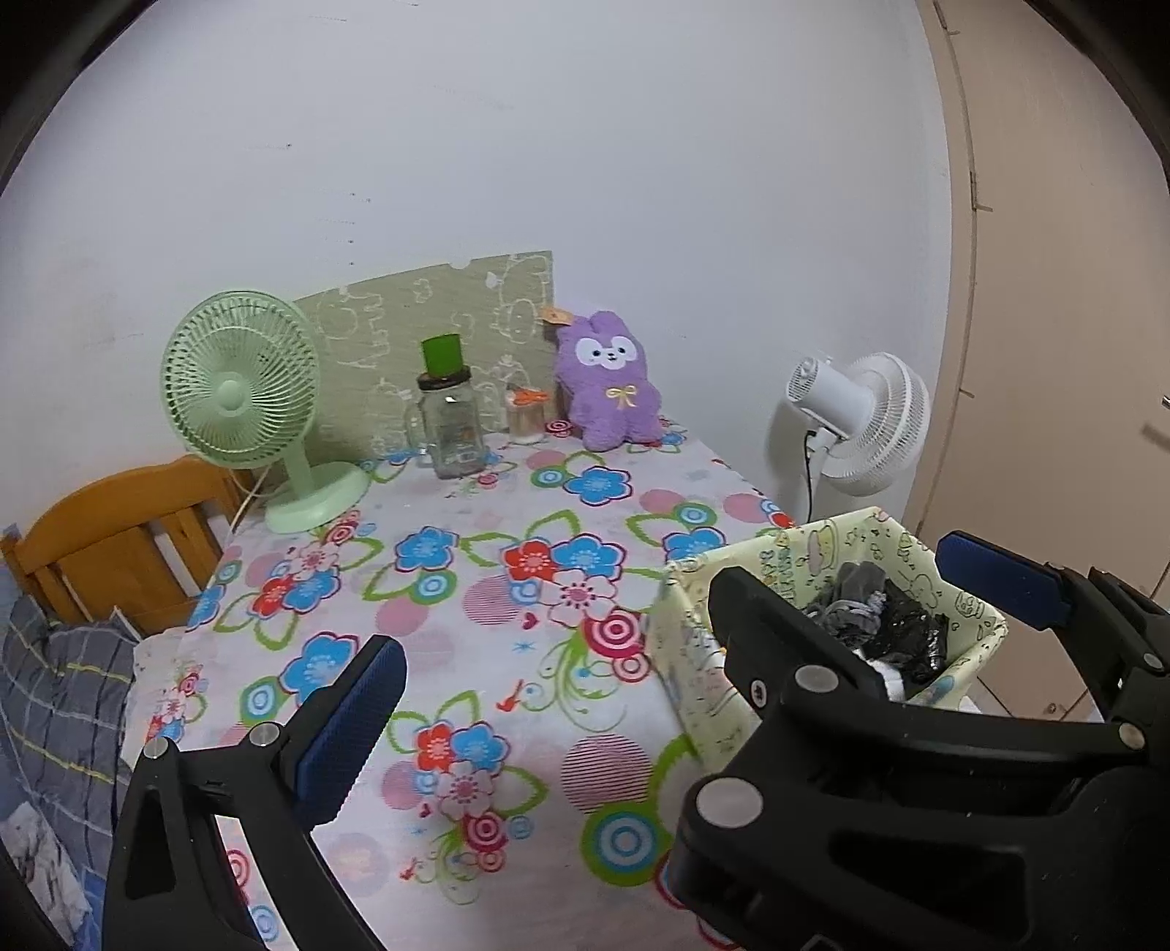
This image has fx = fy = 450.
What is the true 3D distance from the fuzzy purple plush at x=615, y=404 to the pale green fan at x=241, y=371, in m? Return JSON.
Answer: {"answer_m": 0.474}
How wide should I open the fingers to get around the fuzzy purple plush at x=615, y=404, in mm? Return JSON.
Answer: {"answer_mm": 119}
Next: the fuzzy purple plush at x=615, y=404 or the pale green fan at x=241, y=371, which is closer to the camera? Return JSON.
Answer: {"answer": "pale green fan"}
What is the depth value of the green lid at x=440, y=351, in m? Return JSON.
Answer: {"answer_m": 0.513}
